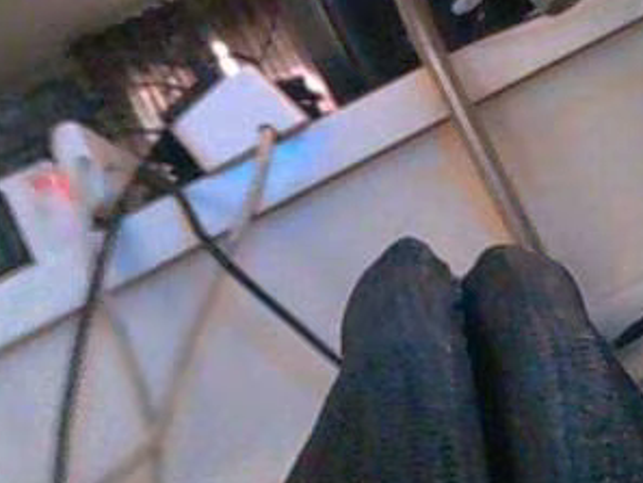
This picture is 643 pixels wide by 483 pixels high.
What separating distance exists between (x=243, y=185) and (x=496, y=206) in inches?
6.10

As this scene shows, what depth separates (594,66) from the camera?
23.05 inches

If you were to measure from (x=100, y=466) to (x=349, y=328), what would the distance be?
1.609 ft

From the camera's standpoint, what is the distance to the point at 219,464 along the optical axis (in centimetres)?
56.1

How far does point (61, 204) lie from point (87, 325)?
125 mm

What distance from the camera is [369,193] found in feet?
1.883

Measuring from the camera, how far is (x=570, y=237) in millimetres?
594

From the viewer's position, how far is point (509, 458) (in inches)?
2.65

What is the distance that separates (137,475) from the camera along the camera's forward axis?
1.796 ft

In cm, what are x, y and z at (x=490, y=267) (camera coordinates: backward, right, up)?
(-9.1, 1.8, -0.3)

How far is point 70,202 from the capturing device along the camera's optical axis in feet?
1.930

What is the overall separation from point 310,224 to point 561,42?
20.5 centimetres

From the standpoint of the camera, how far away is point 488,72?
56.1 centimetres

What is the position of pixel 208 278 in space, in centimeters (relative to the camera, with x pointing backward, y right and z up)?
(-55.2, -6.9, -2.3)

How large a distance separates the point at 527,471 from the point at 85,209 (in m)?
0.503

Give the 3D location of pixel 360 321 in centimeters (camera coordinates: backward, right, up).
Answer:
(-8.6, 0.4, -0.8)

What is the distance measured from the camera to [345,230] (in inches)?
22.53

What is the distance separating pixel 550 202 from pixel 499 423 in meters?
0.542
